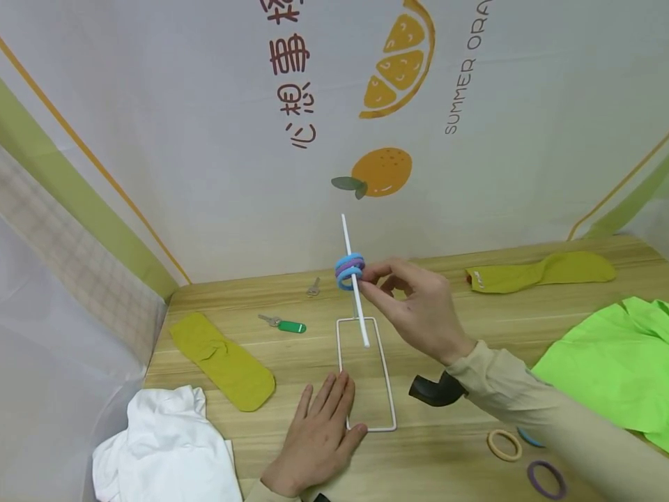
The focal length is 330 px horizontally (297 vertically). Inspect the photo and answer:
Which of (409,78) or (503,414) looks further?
(409,78)

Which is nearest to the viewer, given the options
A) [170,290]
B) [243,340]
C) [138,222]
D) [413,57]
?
[413,57]

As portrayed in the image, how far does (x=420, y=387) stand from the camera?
1.223ft

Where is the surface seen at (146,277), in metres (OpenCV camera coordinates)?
(-0.359, 0.057, 0.587)

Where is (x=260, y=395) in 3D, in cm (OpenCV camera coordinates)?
(-12.3, 26.9, 53.3)

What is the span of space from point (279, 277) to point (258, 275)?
0.05 m

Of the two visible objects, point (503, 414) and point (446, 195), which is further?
point (446, 195)

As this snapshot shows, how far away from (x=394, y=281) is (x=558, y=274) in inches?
17.19

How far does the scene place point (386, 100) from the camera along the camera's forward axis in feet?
1.40

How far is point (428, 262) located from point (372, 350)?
26.1cm

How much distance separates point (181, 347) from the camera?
60.2 cm

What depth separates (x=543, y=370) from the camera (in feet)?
1.74

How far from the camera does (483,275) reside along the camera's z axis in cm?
68.3

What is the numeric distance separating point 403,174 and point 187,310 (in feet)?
1.73

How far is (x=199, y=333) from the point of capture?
620 millimetres

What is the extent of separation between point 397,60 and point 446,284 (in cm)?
29.0

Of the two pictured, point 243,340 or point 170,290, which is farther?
point 170,290

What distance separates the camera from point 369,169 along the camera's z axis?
1.690ft

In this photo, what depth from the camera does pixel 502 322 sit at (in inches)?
24.62

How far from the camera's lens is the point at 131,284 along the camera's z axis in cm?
59.6

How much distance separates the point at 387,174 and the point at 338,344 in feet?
1.12

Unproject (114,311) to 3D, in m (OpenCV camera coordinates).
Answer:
(-0.371, 0.114, 0.510)

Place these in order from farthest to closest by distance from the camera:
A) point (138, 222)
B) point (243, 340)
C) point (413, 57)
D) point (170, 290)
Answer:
point (170, 290) > point (243, 340) > point (138, 222) > point (413, 57)
